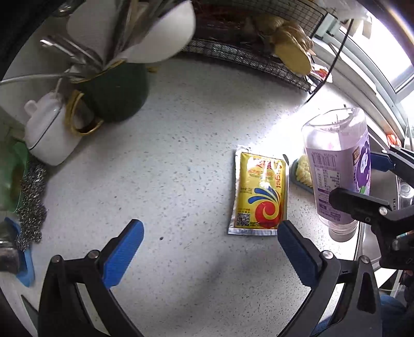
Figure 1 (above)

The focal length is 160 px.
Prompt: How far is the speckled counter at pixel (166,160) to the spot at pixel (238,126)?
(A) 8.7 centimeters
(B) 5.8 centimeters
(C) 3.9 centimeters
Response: (A) 8.7 centimeters

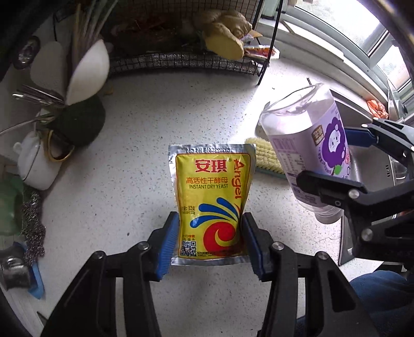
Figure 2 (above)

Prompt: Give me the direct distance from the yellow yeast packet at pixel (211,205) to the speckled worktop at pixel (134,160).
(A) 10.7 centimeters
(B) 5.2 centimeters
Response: (A) 10.7 centimeters

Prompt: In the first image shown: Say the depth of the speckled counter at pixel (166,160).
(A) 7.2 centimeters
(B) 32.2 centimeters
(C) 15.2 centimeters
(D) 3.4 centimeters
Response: (C) 15.2 centimeters

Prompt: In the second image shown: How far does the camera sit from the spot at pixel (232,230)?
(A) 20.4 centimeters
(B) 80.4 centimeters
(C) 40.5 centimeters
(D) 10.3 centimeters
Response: (D) 10.3 centimeters

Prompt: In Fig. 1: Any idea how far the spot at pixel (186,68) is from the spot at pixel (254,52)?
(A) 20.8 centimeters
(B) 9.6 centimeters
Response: (B) 9.6 centimeters

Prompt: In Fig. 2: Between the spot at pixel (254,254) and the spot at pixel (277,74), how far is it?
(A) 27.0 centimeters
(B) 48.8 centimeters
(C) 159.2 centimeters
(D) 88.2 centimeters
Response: (A) 27.0 centimeters

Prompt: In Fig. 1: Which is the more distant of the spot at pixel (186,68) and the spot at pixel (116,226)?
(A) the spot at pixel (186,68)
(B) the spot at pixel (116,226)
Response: (A) the spot at pixel (186,68)

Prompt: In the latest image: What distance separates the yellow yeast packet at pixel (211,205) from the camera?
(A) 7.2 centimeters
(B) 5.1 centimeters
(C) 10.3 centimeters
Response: (C) 10.3 centimeters

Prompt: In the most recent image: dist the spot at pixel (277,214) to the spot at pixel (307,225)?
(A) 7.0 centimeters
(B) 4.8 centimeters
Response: (B) 4.8 centimeters

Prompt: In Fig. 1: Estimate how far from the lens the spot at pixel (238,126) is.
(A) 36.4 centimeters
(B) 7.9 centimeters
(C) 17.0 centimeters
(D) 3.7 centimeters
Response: (C) 17.0 centimeters

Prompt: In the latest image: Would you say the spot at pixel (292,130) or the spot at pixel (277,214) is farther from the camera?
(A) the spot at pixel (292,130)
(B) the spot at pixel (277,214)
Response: (B) the spot at pixel (277,214)

